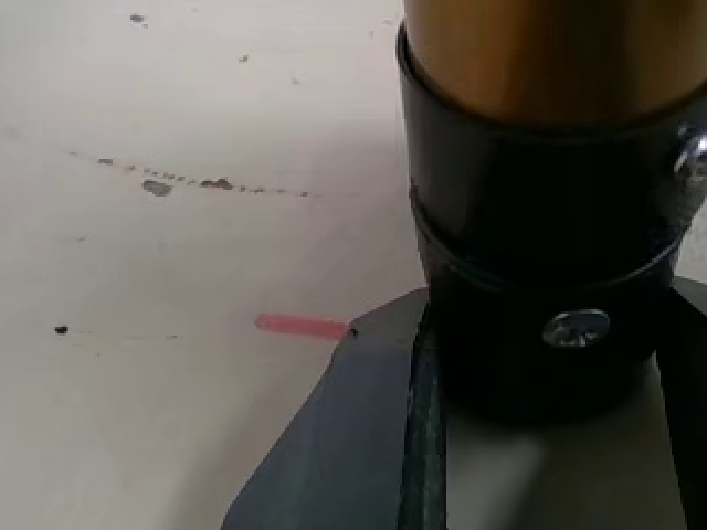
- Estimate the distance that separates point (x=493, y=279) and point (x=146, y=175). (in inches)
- 2.6 in
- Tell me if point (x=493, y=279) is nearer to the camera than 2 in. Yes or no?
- no
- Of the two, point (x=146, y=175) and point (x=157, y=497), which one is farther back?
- point (x=146, y=175)
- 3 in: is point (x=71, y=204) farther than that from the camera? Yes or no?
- yes
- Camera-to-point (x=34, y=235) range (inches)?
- 4.8 in
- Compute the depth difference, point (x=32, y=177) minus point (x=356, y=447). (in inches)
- 2.3 in
